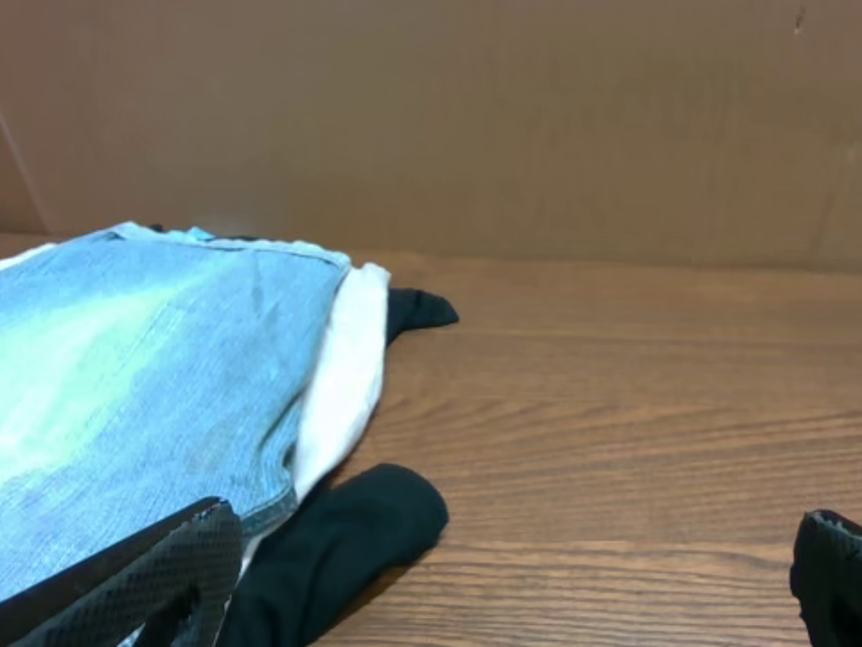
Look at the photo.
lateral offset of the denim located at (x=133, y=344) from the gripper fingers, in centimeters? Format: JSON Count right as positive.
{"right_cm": -22.4}
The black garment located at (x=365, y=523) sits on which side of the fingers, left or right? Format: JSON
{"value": "left"}
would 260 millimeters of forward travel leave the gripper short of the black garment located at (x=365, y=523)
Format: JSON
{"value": false}
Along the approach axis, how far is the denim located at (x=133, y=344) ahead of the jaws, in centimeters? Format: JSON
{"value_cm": 22.5}
